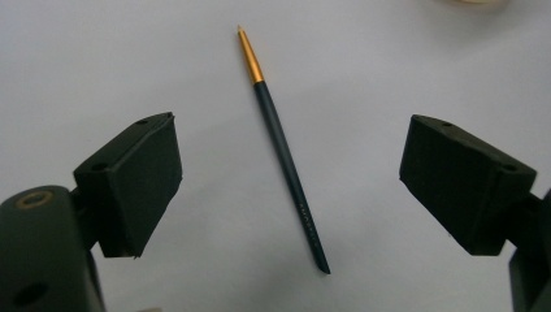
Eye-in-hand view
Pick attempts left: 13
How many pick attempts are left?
There are 13 pick attempts left.
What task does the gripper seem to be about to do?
It seems to be about to pick up the slim dark and gold tool lying between its jaws.
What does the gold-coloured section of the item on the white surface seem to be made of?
It seems to be made of metal, or something with a metallic finish.
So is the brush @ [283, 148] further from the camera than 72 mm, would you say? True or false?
True
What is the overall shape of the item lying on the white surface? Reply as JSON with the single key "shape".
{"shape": "long and thin, tapering at the ends"}
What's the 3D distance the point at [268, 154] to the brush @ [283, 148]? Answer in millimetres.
~9 mm
